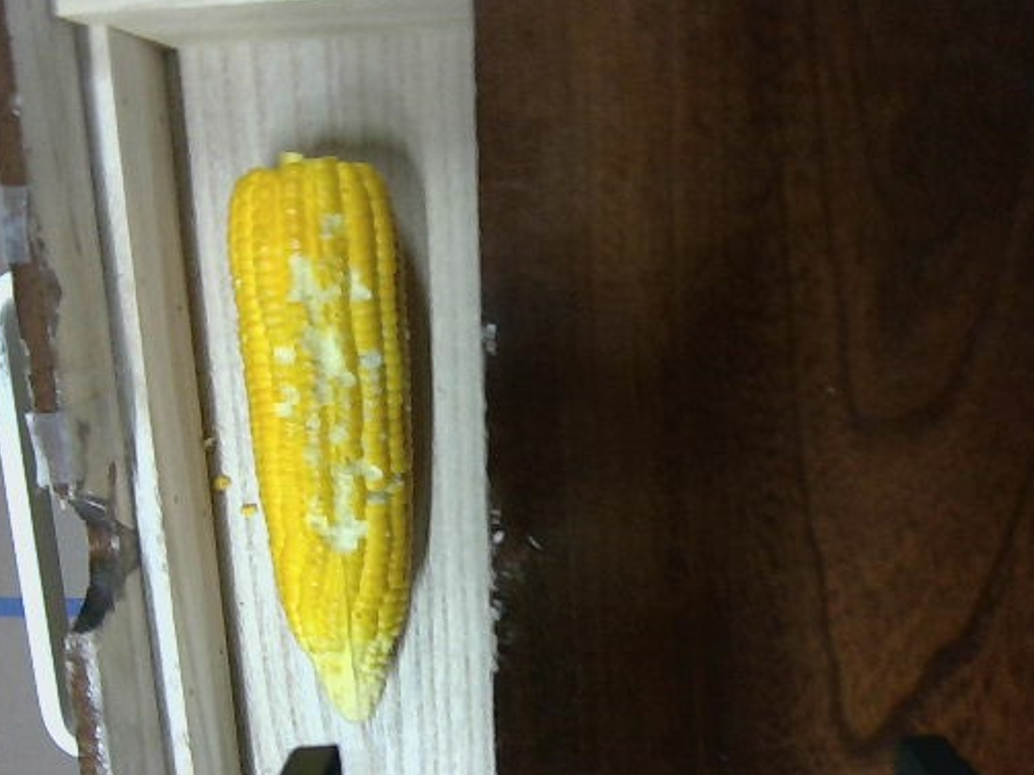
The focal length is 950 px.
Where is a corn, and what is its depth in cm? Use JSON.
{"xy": [315, 268], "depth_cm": 27.1}
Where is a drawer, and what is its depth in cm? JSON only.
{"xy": [146, 87], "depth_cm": 29.7}
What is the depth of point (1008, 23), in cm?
22.1
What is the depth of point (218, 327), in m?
0.33
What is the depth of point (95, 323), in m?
0.28
